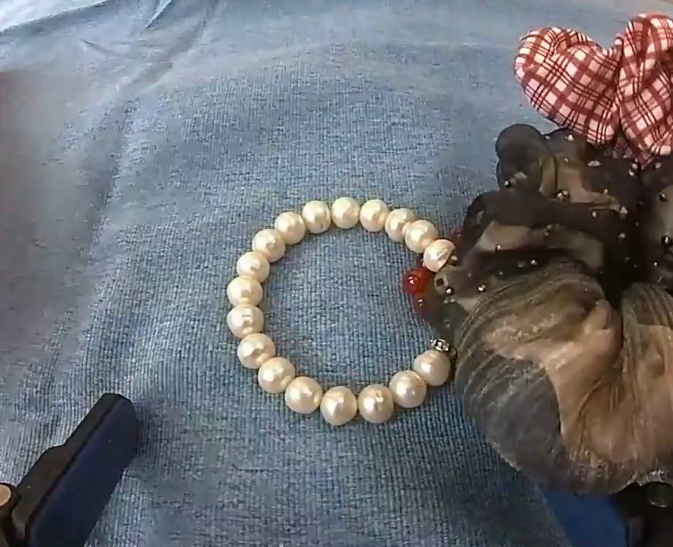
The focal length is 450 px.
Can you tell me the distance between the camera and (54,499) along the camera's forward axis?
6.2 cm

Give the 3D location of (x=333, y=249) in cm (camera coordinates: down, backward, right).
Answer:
(-0.7, -13.6, -0.1)

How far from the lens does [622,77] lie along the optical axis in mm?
85

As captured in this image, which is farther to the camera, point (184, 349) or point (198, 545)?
point (184, 349)

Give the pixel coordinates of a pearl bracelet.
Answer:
(333, 308)

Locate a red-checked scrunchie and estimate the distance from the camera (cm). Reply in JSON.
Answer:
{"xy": [660, 87], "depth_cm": 7.8}

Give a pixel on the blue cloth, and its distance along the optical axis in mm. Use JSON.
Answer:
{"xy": [216, 144], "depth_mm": 161}

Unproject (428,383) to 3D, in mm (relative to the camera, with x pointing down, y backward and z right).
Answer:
(28, -110, 23)

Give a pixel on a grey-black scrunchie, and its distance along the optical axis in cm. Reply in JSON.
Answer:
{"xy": [647, 312], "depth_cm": 6.5}

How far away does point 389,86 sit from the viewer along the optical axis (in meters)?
0.179

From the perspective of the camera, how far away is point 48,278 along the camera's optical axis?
0.424 ft

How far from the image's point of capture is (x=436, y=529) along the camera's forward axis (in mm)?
89

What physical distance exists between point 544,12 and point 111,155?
0.893 ft

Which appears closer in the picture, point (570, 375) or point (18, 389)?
point (570, 375)

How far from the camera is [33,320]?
0.393 feet

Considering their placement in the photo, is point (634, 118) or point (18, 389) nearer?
point (634, 118)

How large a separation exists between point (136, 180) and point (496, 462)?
0.490 feet

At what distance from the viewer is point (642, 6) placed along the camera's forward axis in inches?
11.40

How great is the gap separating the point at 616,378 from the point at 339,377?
0.068 m

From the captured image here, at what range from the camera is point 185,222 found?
14.2cm

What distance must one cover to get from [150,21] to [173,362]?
231 millimetres
